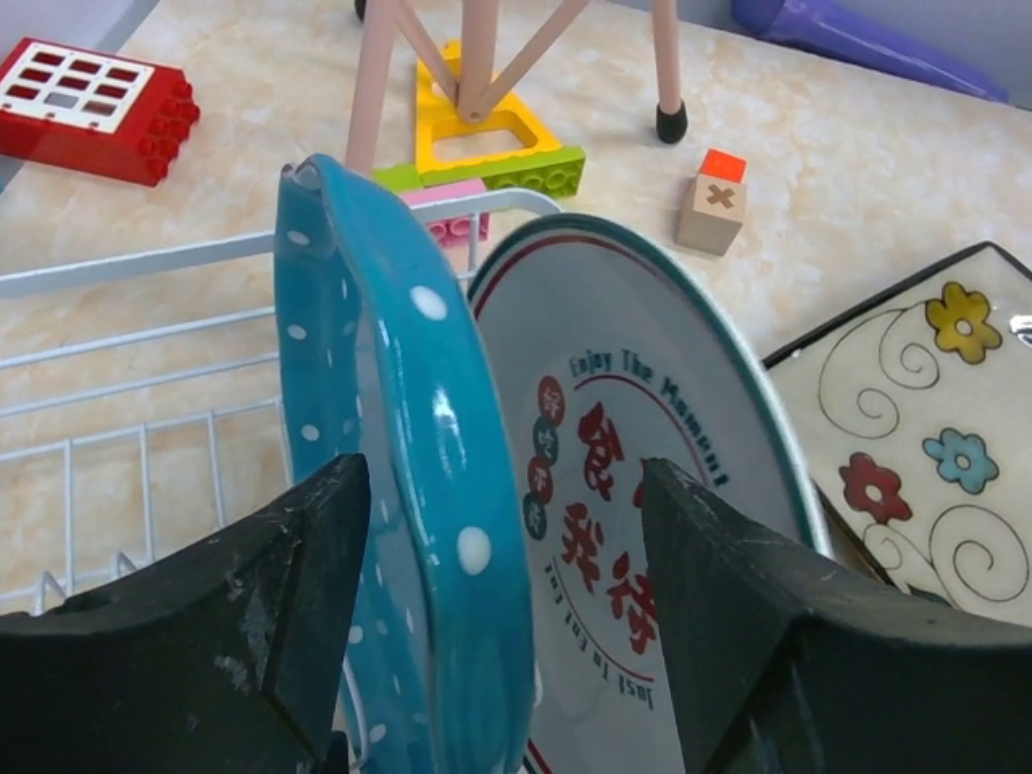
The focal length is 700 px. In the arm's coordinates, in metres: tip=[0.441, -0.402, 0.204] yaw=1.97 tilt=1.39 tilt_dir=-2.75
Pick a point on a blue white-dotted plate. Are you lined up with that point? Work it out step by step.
Blue white-dotted plate: at (402, 402)
Spot straight below the gripper: (500, 477)
Offset right in the image ≈ -0.018 m
Offset up in the image ≈ -0.003 m
Image right, in the arm's axes = (cos(yaw), sin(yaw)) = (cos(1.97), sin(1.97)) = (-0.389, 0.921)
Image up, in the arm's axes = (-sin(yaw), cos(yaw)) = (-0.921, -0.389)
Move = offset right * image right + offset up * image up = -0.018 * (-0.389, 0.921) + (-0.003) * (-0.921, -0.389) = (0.010, -0.015) m
New position = tip + move = (0.441, -0.402) + (0.010, -0.015) = (0.451, -0.417) m
Length of the move = sqrt(0.010^2 + (-0.015)^2) = 0.018 m
Lined up (within 0.02 m)? 0.018 < 0.02, so yes
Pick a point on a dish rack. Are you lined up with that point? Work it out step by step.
Dish rack: at (49, 432)
Spot straight below the gripper: (500, 477)
Offset right in the image ≈ -0.208 m
Offset up in the image ≈ 0.087 m
Image right, in the arm's axes = (cos(yaw), sin(yaw)) = (cos(1.97), sin(1.97)) = (-0.389, 0.921)
Image up, in the arm's axes = (-sin(yaw), cos(yaw)) = (-0.921, -0.389)
Move = offset right * image right + offset up * image up = -0.208 * (-0.389, 0.921) + 0.087 * (-0.921, -0.389) = (0.001, -0.225) m
New position = tip + move = (0.441, -0.402) + (0.001, -0.225) = (0.442, -0.627) m
Length of the move = sqrt(0.001^2 + (-0.225)^2) = 0.225 m
Lined up (within 0.02 m)? 0.225 >= 0.02, so no
